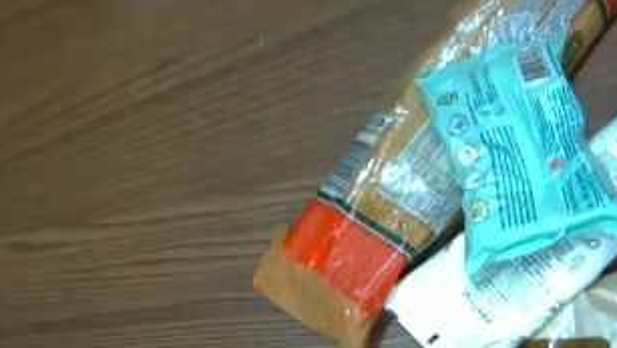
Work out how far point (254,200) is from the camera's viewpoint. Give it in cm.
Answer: 45.0 cm.
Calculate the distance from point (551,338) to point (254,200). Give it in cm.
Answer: 20.6 cm.
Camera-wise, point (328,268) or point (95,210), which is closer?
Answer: Point (328,268).
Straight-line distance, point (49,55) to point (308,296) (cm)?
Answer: 33.1 cm.
